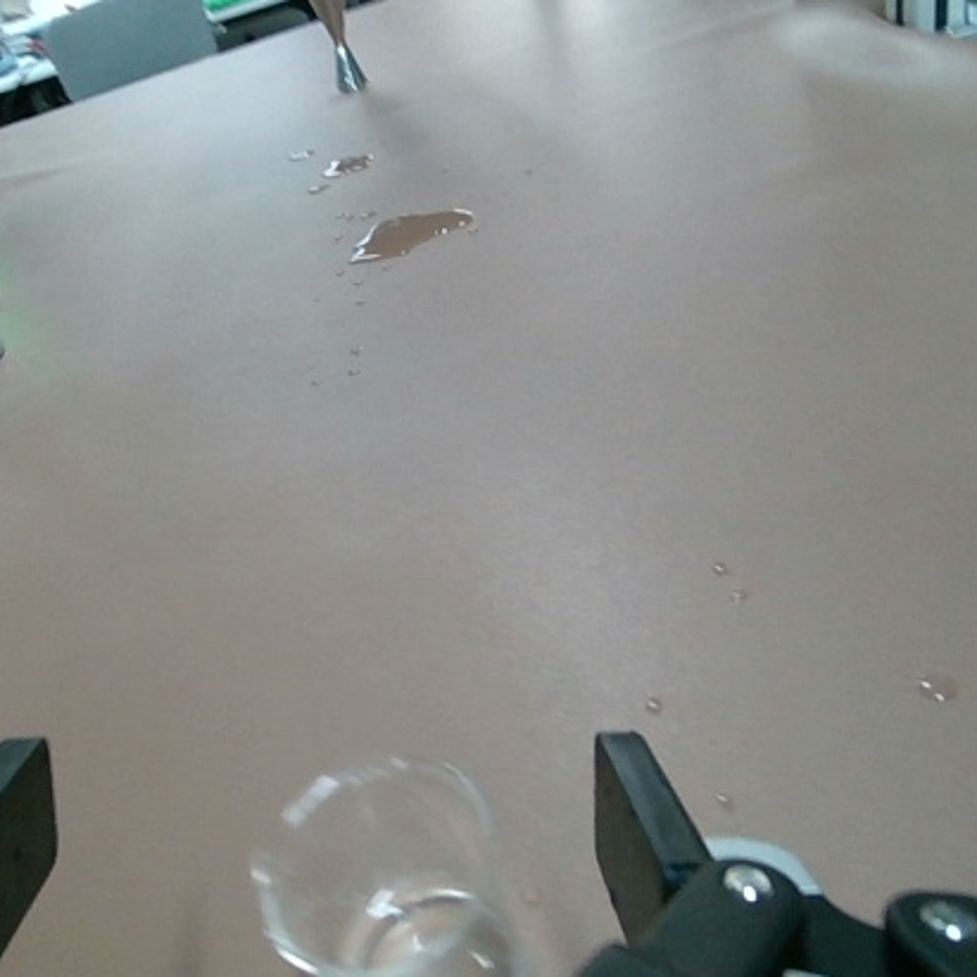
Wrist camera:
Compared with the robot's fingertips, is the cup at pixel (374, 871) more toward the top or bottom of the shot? bottom
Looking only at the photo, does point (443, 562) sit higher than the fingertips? yes
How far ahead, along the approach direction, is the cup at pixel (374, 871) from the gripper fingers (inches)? 3.1 in
